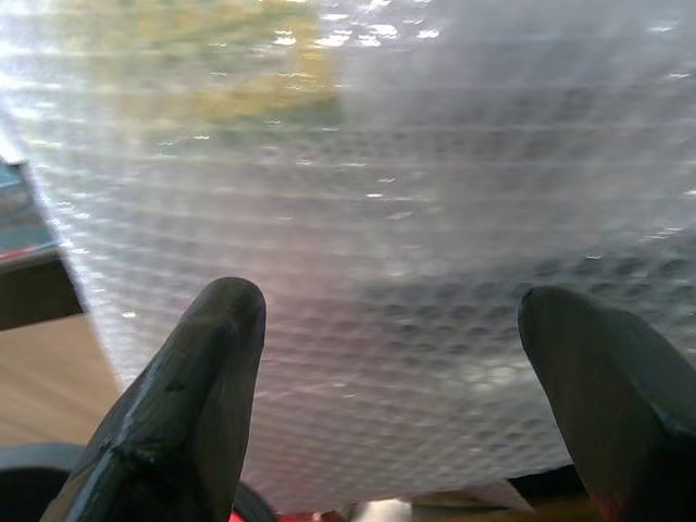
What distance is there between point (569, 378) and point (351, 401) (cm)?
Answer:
10.0 centimeters
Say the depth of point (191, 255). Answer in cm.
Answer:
I'd estimate 14.2 centimeters.
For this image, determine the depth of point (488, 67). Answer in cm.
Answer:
9.6 centimeters, roughly.
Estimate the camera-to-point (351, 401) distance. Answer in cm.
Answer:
Point (351, 401) sits about 16.8 centimeters away.
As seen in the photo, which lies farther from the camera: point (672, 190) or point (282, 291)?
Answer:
The farther one is point (282, 291).
